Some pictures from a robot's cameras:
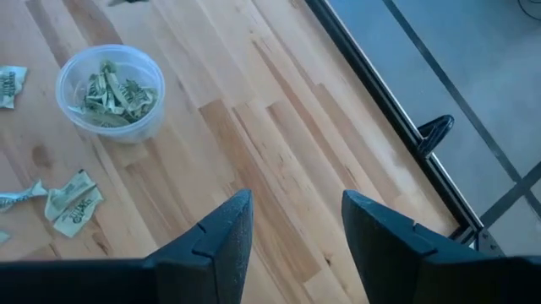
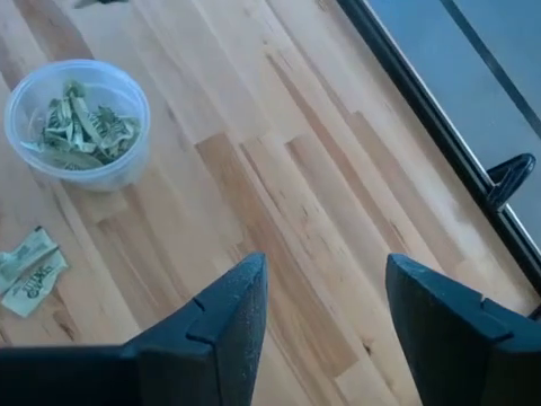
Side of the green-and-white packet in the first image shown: left.
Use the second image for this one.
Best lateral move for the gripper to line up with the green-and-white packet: left.
